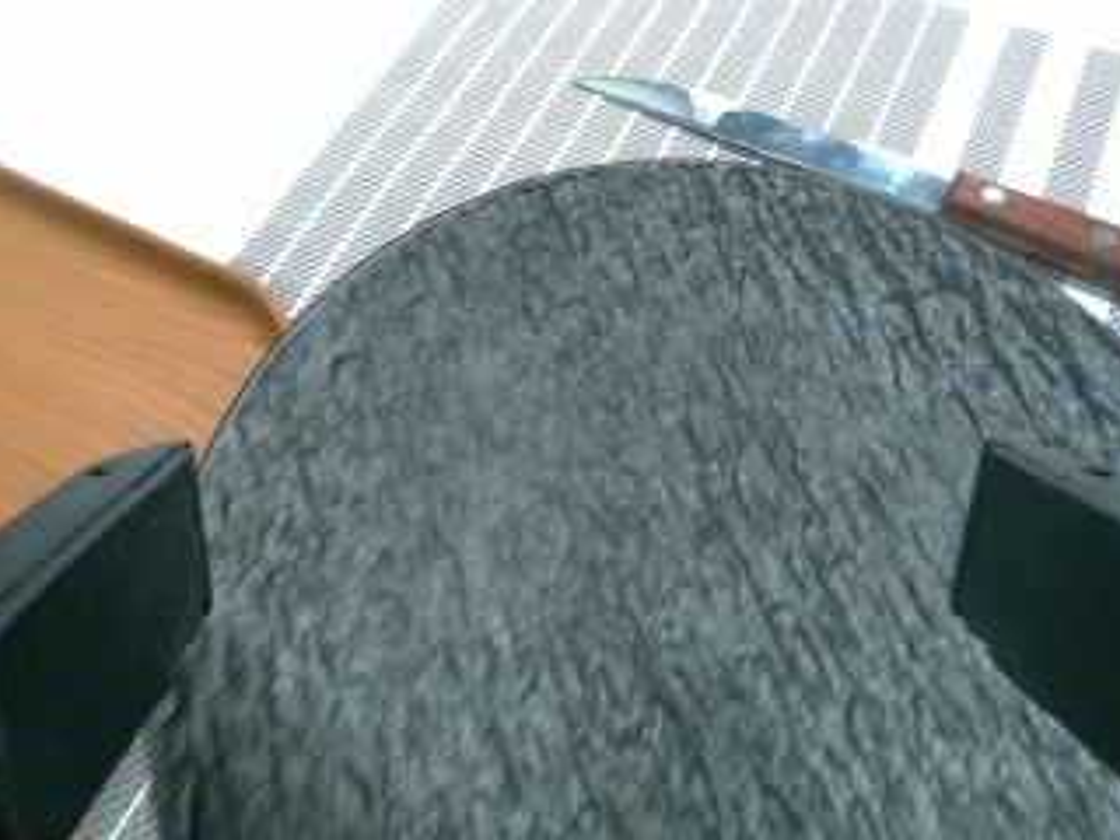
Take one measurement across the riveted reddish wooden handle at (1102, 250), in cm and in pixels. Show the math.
Physical span: about 1.4 cm
Opposite edges: (1092, 280), (1113, 224)
Apparent span = sqrt((1113 - 1092)^2 + (280 - 224)^2) = 60 px
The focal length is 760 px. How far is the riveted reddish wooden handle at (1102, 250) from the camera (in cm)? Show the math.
Depth = focal length * physical span / apparent span = 760 * 1.4 / 60 = 17.7 cm
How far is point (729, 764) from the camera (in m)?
0.14
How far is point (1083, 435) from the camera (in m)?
0.15
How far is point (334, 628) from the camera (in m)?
0.15
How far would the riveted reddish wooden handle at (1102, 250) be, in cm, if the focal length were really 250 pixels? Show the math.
Depth = focal length * physical span / apparent span = 250 * 1.4 / 60 = 5.8 cm
